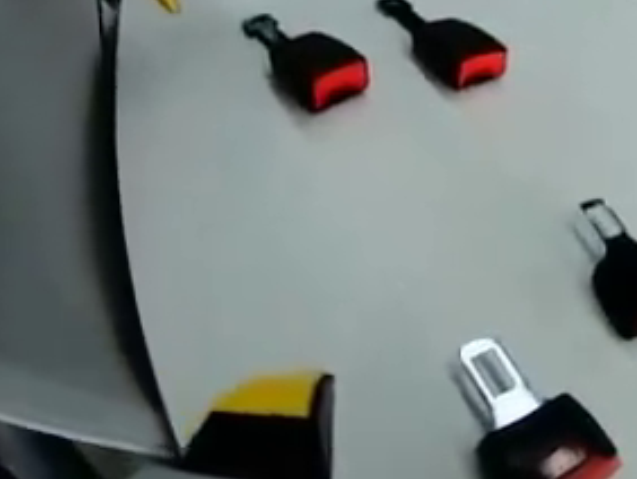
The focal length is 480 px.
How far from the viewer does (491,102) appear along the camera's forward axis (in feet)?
1.07

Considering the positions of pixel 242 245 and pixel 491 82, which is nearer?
pixel 242 245

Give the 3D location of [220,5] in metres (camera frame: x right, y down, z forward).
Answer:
(-0.113, -0.224, 0.437)

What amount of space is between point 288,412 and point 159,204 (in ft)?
0.73

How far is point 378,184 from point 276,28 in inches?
7.91

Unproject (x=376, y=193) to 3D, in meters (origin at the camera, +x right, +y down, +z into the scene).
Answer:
(0.034, -0.028, 0.284)

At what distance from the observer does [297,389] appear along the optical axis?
10.7 centimetres

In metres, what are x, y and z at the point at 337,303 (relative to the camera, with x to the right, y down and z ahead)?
(0.009, 0.033, 0.245)

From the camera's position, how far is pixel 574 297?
0.756ft

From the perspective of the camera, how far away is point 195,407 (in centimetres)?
21.9

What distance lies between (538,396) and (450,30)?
27.8 centimetres

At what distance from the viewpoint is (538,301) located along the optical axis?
23.2 cm

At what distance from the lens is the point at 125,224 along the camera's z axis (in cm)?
28.5

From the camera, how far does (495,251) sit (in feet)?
0.83

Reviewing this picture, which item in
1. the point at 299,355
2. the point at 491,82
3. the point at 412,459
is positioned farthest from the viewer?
the point at 491,82

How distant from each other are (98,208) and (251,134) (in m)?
0.12

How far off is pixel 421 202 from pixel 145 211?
0.17 meters

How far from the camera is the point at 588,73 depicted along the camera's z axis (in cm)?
34.3

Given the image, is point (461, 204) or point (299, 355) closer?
point (299, 355)

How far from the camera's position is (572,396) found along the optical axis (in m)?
0.18

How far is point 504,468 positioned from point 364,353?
0.09 meters

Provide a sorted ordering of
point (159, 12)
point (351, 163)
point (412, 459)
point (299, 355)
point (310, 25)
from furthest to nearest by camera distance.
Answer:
point (159, 12)
point (310, 25)
point (351, 163)
point (299, 355)
point (412, 459)

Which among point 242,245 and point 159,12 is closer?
point 242,245
